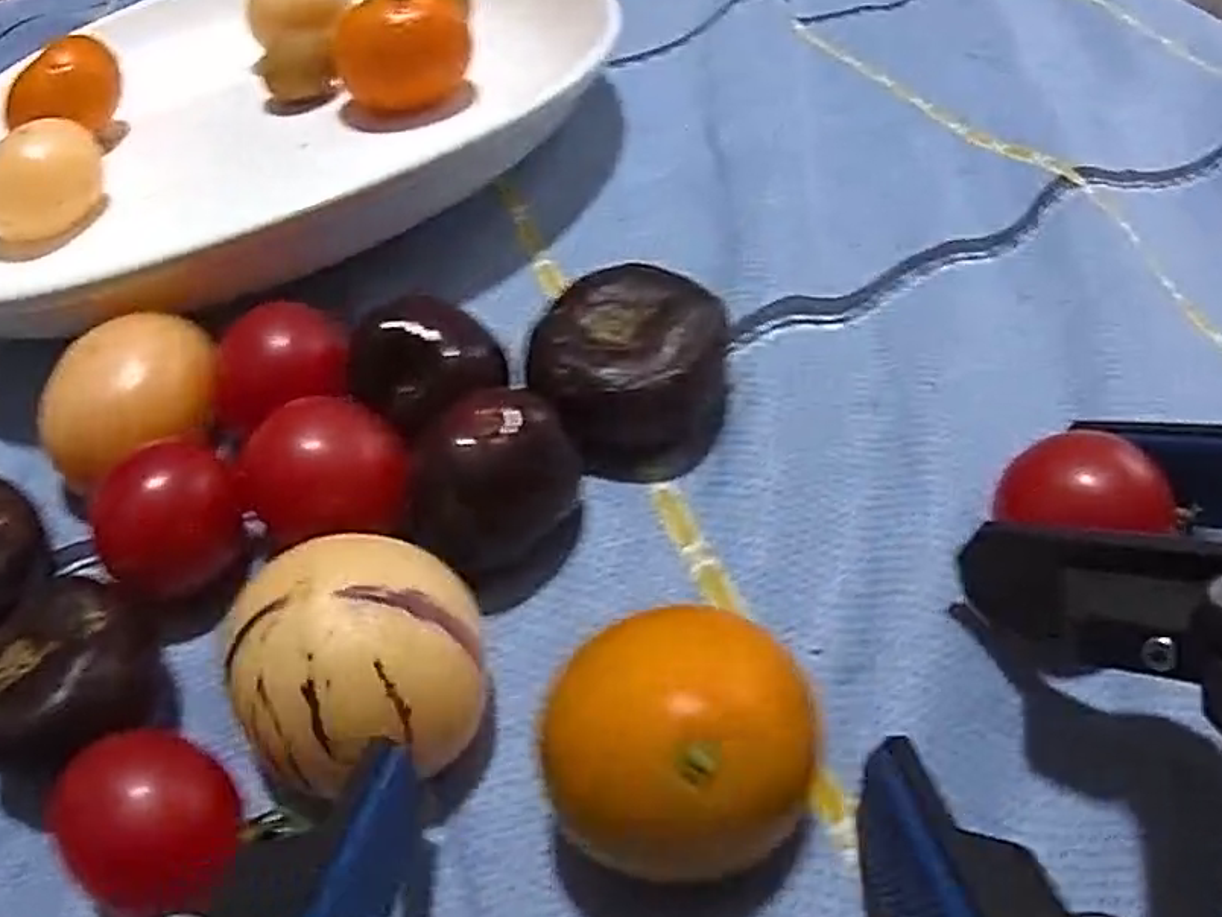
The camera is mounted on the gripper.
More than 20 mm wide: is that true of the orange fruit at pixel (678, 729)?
yes
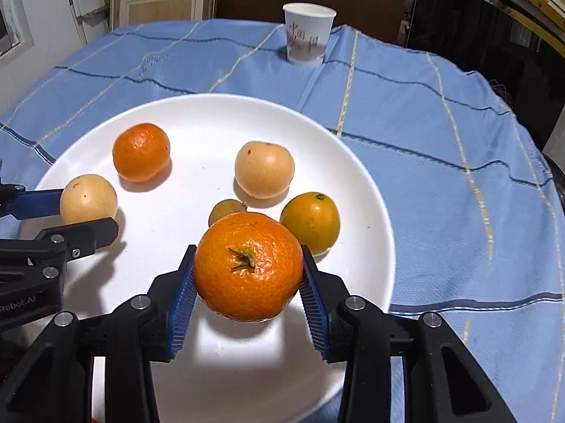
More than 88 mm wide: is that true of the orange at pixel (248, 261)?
no
